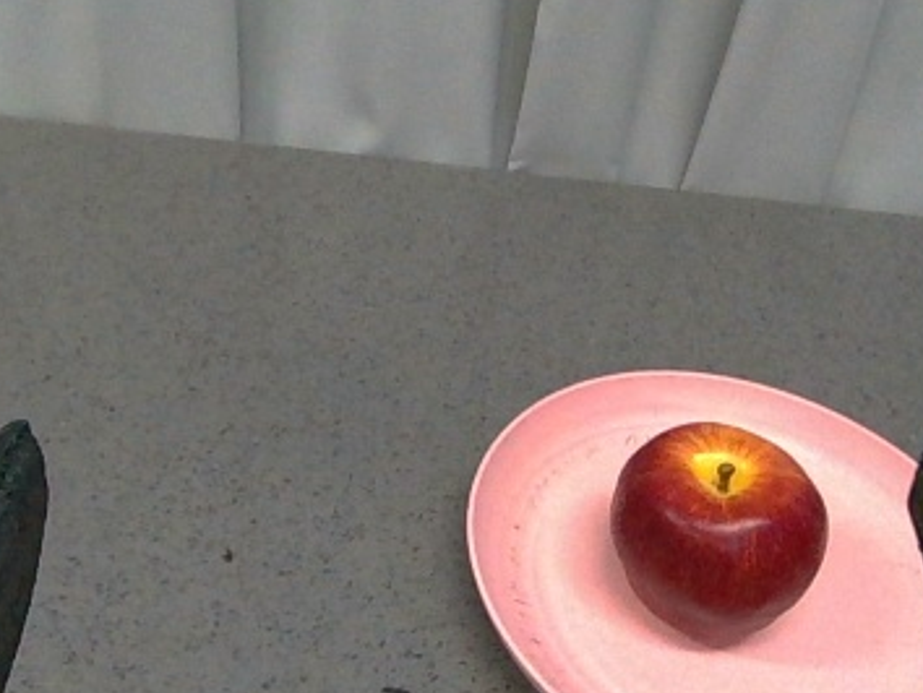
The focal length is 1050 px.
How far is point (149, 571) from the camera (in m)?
0.44
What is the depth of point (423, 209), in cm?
72.1
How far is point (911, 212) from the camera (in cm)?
74.1
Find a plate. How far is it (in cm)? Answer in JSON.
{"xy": [559, 579], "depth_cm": 44.2}
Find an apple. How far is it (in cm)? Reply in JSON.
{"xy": [720, 527], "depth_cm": 38.4}
